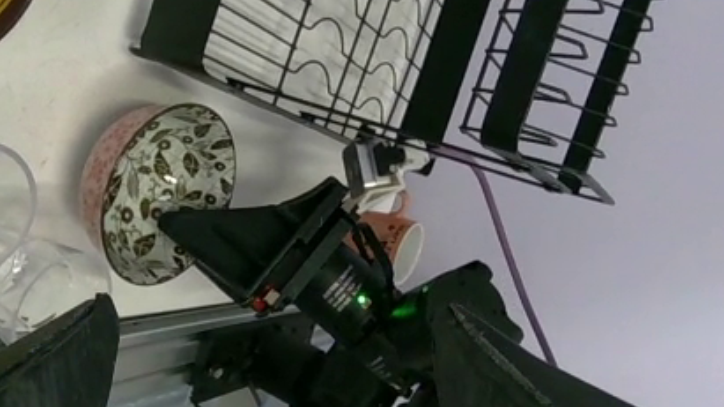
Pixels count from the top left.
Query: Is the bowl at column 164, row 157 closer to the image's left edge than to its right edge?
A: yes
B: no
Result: A
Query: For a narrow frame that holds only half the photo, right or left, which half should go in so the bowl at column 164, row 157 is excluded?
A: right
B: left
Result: A
